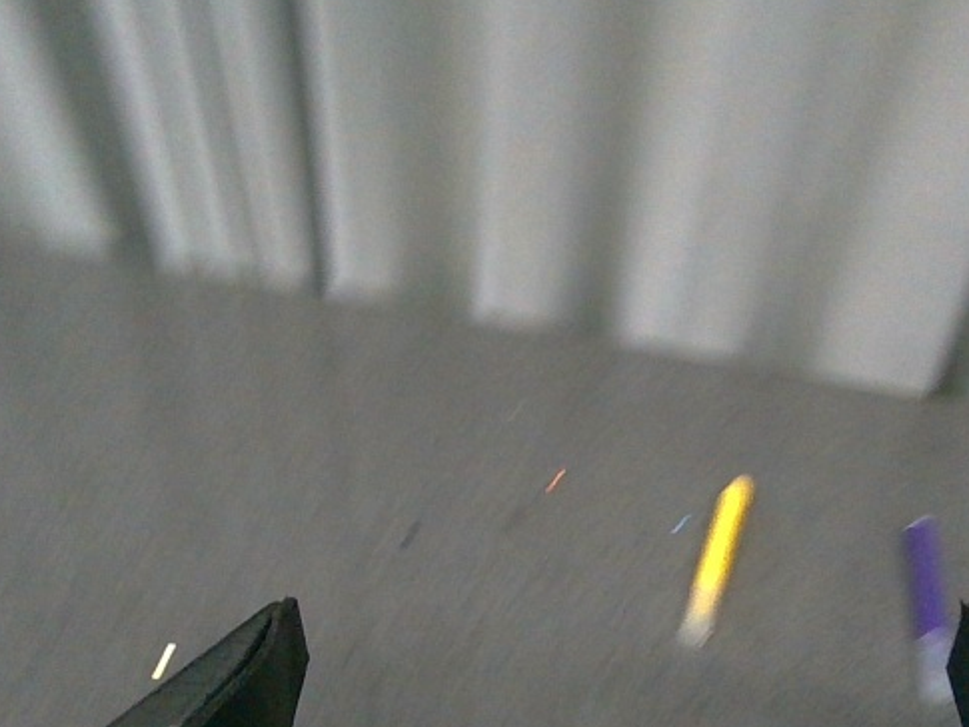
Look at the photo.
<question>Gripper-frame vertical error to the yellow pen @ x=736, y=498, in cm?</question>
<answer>18.2 cm down.</answer>
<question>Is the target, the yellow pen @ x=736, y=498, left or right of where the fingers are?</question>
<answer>Right.</answer>
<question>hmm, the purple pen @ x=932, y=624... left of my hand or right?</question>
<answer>Right.</answer>
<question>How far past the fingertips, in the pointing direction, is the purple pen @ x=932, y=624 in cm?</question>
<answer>24.0 cm.</answer>
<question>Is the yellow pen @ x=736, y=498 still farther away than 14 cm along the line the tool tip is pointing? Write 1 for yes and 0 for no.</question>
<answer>1</answer>
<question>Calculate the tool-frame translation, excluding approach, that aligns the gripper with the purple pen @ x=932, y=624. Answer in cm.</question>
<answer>19.3 cm right / 21.0 cm down.</answer>
